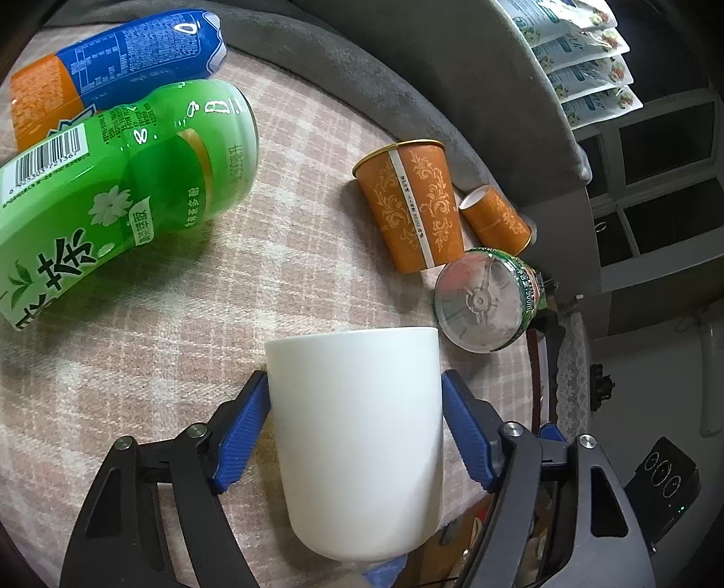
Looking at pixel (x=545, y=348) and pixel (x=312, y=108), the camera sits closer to pixel (x=312, y=108).
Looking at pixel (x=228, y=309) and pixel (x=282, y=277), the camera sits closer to pixel (x=228, y=309).
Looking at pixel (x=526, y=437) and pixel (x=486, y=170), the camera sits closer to pixel (x=526, y=437).
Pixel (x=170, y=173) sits 6.6 cm from the camera.
